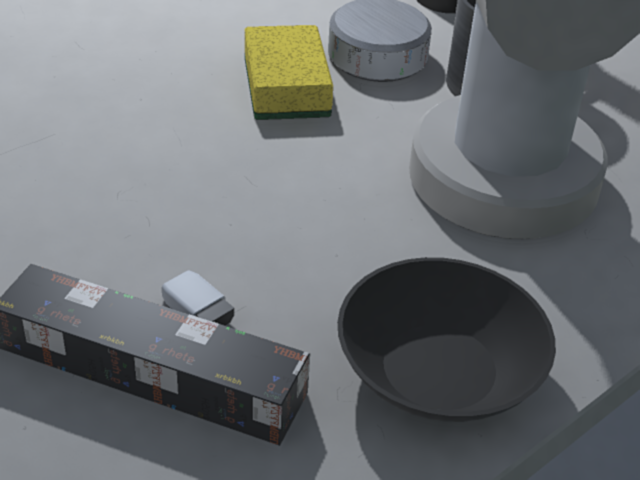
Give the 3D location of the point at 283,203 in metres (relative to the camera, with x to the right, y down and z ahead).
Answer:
(-0.026, -0.026, 0.746)

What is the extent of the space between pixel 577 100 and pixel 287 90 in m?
0.221

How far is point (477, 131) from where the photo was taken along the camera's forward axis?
718 millimetres

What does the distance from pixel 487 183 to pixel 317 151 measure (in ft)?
0.464

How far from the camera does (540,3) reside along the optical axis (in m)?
0.618

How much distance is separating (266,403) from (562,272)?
0.804 feet

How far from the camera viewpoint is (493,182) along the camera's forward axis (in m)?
0.719

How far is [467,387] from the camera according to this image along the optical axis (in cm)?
62.0

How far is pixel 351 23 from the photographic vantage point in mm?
870

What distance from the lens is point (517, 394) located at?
0.598m

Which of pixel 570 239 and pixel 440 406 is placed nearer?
pixel 440 406

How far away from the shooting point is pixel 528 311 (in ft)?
2.084

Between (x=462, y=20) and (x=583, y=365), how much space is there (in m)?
0.307

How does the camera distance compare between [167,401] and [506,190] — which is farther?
[506,190]

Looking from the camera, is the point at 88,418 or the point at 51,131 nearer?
the point at 88,418

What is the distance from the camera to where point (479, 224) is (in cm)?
72.2

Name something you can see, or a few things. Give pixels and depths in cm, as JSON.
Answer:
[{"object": "bowl", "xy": [446, 338], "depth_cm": 64.9}, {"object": "box", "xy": [155, 352], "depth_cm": 58.7}]

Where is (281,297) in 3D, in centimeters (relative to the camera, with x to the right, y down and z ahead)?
(-2.5, 3.7, 67.5)
